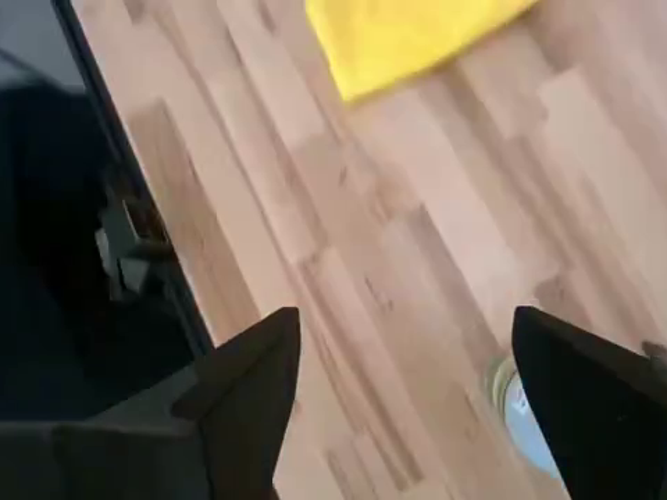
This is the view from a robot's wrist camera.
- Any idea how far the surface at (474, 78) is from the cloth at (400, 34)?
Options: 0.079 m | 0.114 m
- 0.079 m
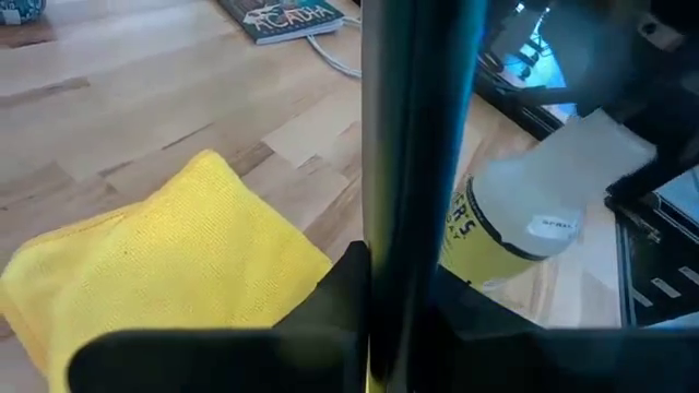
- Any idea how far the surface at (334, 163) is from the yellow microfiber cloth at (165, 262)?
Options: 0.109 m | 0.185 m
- 0.185 m
